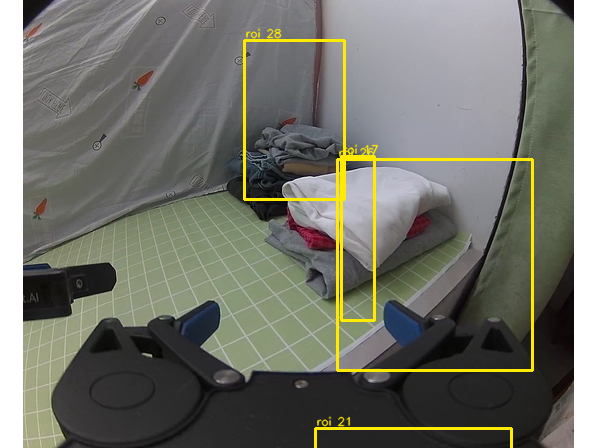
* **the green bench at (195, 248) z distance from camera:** 19.9 in
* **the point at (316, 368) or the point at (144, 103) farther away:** the point at (144, 103)
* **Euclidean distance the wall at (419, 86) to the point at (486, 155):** 9.0 in
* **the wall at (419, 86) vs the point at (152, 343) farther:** the wall at (419, 86)
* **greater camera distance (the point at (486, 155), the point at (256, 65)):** the point at (256, 65)
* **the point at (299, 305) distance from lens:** 14.9 in
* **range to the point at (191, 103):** 24.3 in
